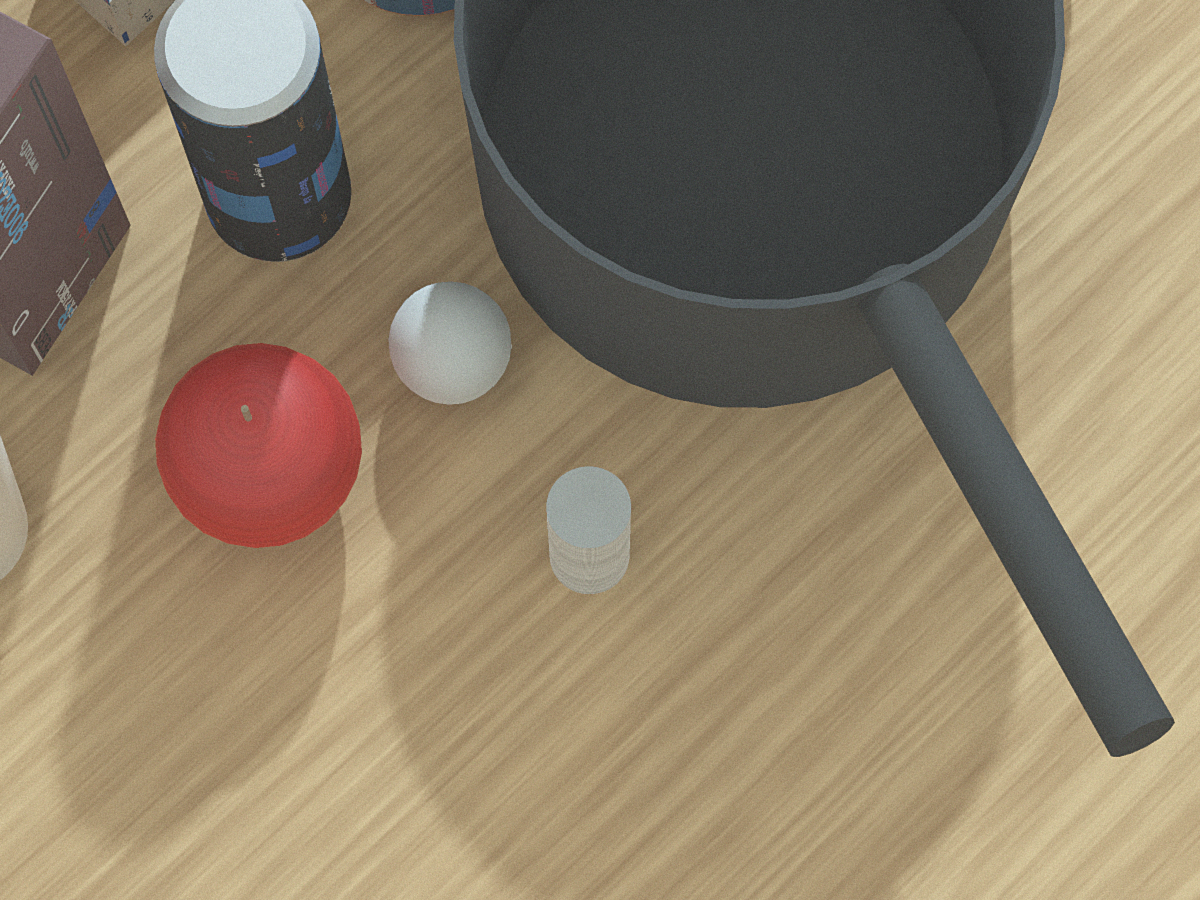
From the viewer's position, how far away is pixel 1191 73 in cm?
108.7

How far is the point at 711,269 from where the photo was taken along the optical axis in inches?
41.79

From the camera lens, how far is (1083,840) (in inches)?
39.65

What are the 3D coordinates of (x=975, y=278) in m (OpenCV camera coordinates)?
(0.132, -0.060, 1.043)

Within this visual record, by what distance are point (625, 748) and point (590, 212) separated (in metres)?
0.195

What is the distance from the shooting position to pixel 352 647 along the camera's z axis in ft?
3.367

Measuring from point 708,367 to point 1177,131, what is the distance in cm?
20.8

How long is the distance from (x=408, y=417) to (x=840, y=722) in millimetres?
186

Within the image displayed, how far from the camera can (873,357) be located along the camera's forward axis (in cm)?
102.5

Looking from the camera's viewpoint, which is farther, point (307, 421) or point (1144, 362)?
point (1144, 362)

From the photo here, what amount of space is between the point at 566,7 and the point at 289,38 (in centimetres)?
17.2

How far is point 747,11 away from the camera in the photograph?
1.090 meters

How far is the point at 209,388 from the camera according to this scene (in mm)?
989

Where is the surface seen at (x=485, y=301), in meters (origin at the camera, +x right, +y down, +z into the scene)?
(-0.040, -0.051, 1.026)

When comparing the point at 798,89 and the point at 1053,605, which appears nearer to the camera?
the point at 1053,605

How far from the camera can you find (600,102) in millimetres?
1080
